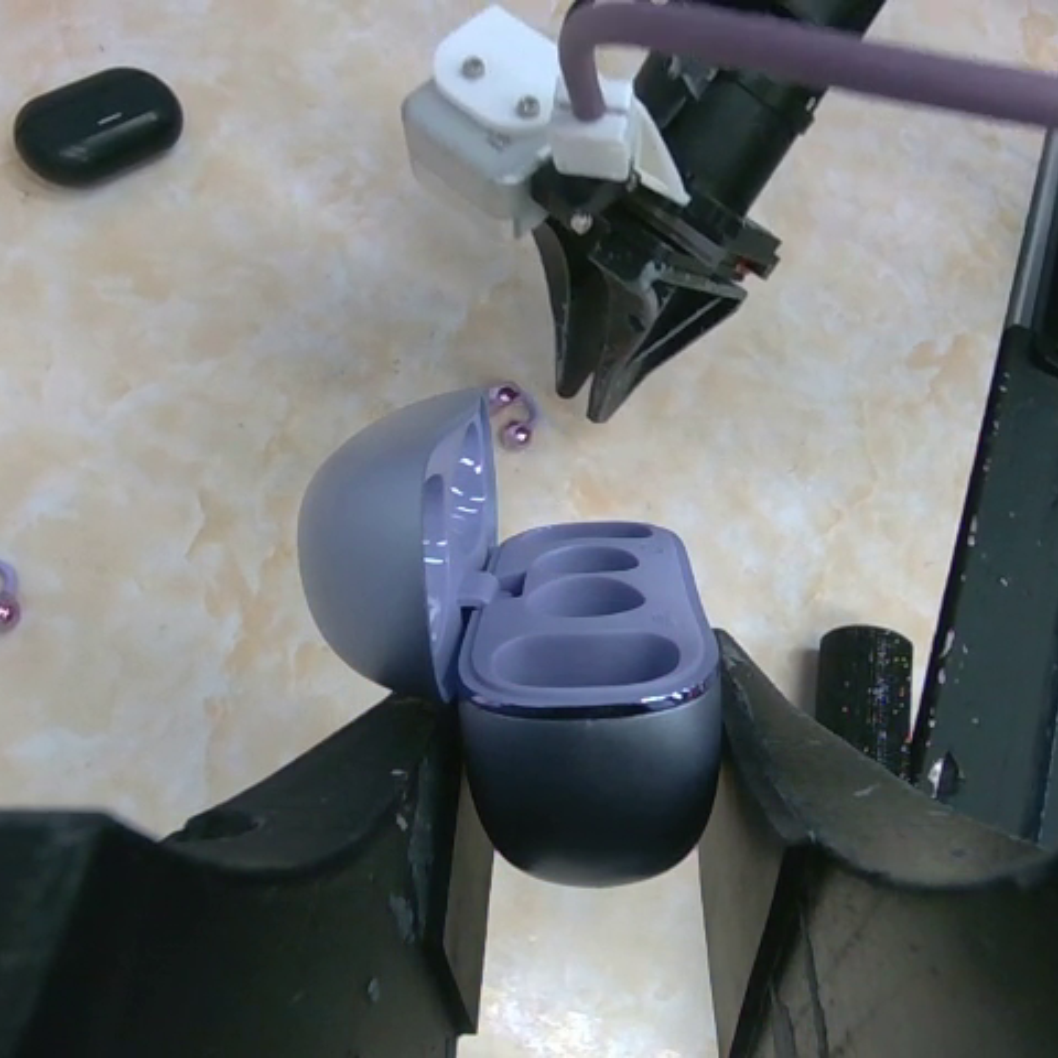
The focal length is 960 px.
If x were measured rightward from the left edge, which of the shut black case located at column 100, row 124 and the image centre would have the higher x, the object or the centre?
Answer:
the centre
Which half of the photo should I crop off to keep the shut black case located at column 100, row 124, left or right?
Answer:
right
